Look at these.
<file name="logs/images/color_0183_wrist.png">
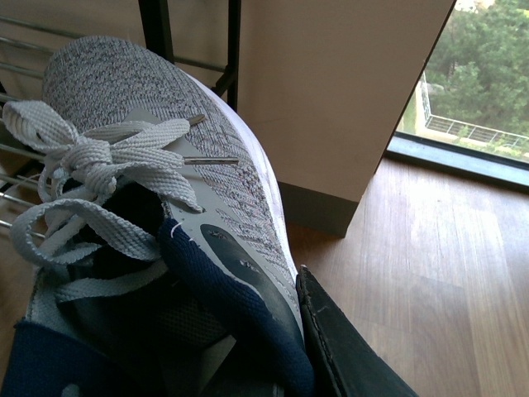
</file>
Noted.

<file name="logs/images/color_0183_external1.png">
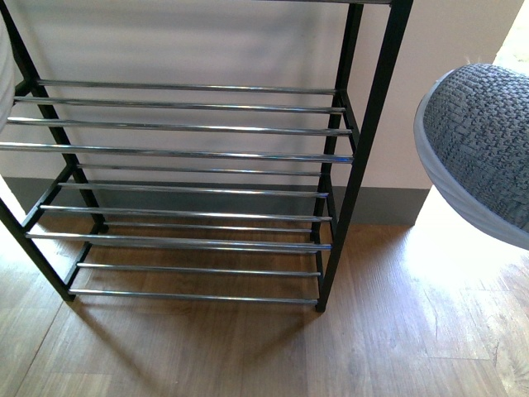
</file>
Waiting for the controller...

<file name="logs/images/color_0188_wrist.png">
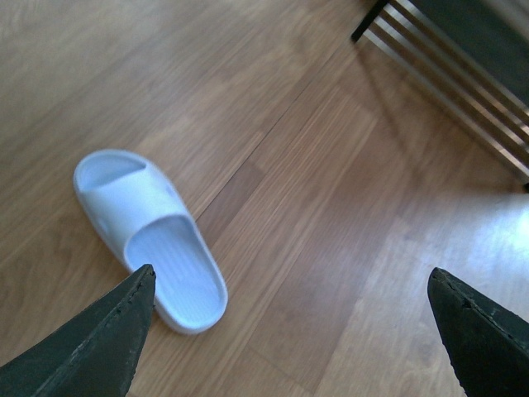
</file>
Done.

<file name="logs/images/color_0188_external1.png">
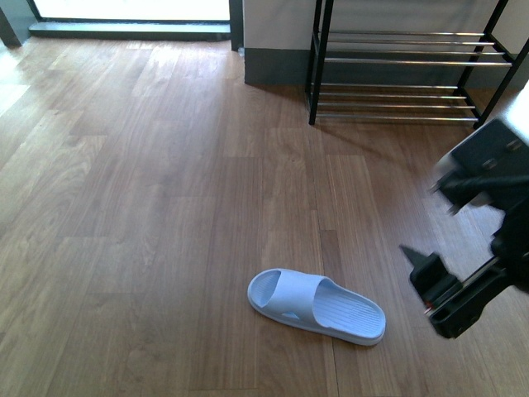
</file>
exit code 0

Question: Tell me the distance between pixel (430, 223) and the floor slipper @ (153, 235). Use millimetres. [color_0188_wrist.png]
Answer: 447 mm

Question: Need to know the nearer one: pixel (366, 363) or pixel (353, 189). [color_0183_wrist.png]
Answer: pixel (366, 363)

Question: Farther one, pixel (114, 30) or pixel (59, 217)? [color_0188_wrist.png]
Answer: pixel (114, 30)

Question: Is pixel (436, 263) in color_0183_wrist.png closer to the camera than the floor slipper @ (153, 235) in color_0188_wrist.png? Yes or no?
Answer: no

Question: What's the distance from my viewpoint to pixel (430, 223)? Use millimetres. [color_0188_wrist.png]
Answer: 557 mm

